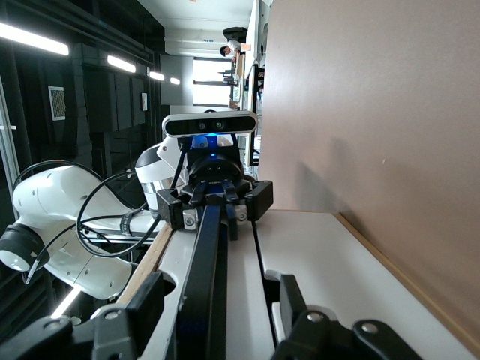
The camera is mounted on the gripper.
distance, fingertips to the handle at (203, 270): 0.7in
